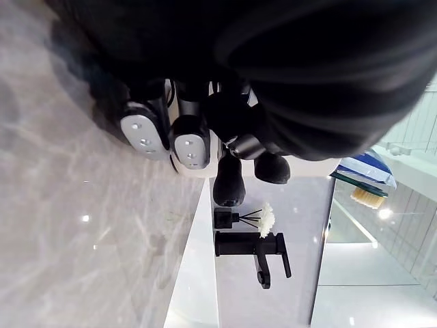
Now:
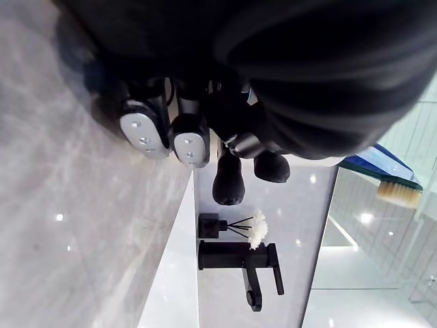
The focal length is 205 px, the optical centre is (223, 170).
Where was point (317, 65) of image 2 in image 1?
on the gripper
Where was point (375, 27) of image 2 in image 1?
on the gripper
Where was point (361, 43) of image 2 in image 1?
on the gripper
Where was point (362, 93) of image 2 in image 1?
on the gripper
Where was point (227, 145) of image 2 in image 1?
on the gripper
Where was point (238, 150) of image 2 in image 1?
on the gripper
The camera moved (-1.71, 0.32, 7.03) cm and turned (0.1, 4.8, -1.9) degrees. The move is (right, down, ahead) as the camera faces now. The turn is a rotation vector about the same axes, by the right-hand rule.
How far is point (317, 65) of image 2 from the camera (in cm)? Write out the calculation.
Same point in image 1: it moves with the camera, so can't triangulate
Estimated depth ≈ 4.7 cm
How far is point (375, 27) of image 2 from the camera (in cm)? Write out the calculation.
Same point in image 1: it moves with the camera, so can't triangulate
Estimated depth ≈ 3.9 cm
